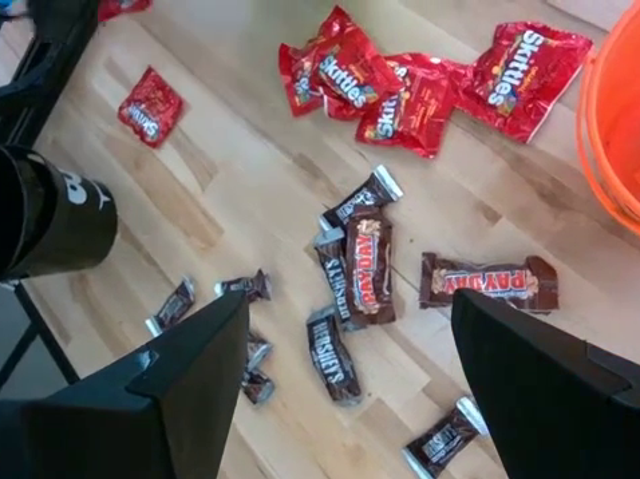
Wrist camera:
> Scanning this image right to left, as in Arabic, would you reach the dark brown-red candy bar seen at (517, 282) after or before the centre?
A: after B: before
B
> Calling sorted(objects, key=lambda o: o.y) on pixel coordinates with y pointing down, which is last, the bright red squarish packet seen at (517, 80) or the dark brown-red candy bar?
A: the bright red squarish packet B: the dark brown-red candy bar
B
